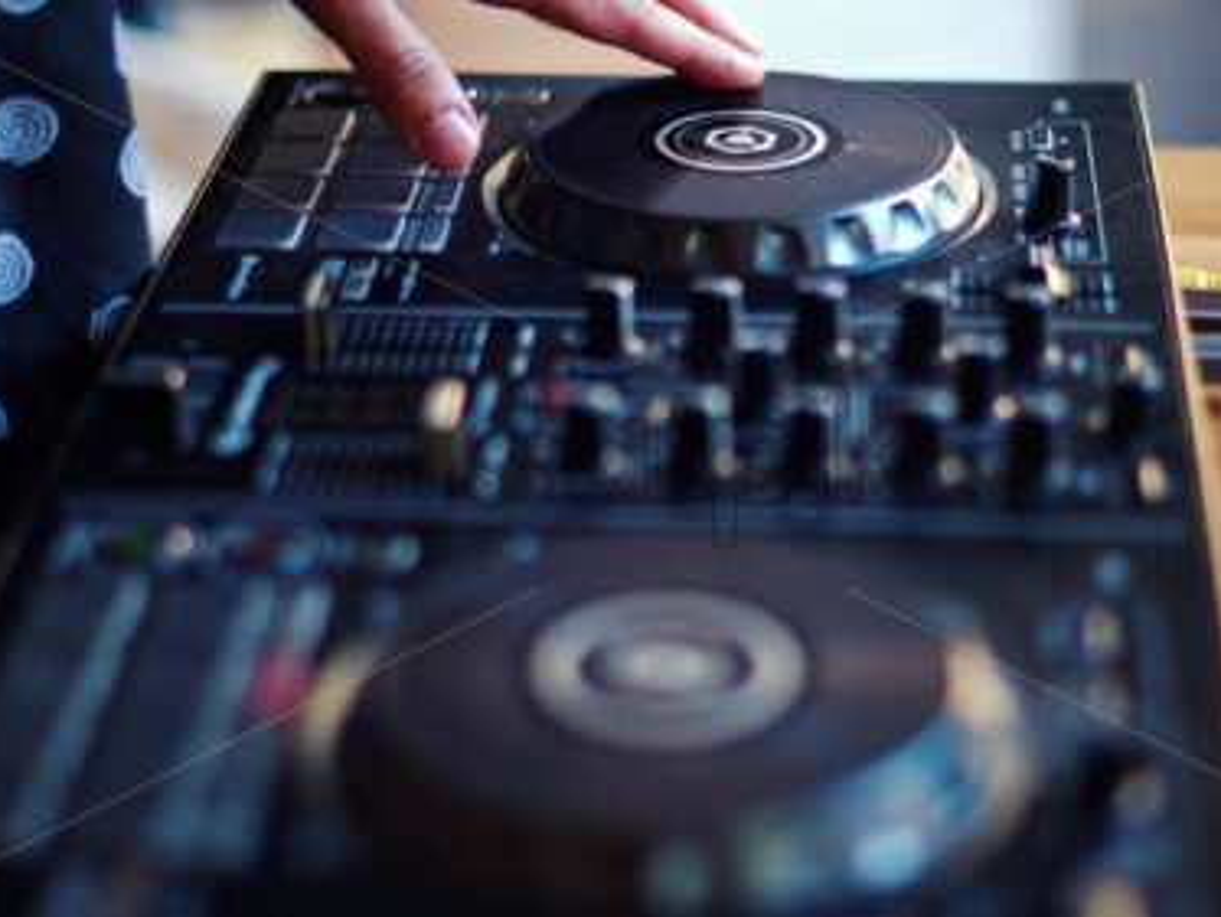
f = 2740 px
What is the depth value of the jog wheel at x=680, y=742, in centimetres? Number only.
53.2

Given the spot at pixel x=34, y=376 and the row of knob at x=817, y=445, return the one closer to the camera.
row of knob at x=817, y=445

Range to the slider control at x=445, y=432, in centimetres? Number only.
61.4

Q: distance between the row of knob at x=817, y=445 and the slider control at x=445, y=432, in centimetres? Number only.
8.3

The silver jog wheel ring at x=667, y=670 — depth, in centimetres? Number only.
54.9

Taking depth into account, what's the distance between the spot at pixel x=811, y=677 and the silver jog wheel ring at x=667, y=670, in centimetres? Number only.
2.9

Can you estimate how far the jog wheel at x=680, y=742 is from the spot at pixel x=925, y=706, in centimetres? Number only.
5.0

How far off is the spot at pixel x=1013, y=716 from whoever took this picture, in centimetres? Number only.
54.3

